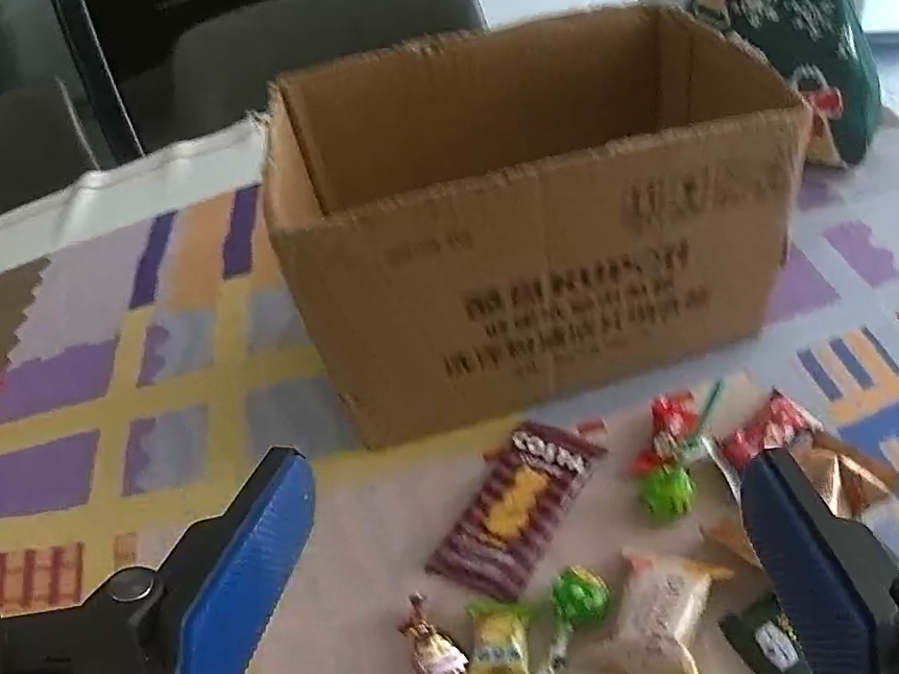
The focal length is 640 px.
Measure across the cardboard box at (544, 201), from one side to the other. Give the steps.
Actual size: about 20.0 cm
Edges: (499, 31), (593, 385)
Apparent size = sqrt((593 - 499)^2 + (385 - 31)^2) = 366 px
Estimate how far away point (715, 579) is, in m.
0.252
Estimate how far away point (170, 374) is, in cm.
37.6
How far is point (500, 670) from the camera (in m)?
0.226
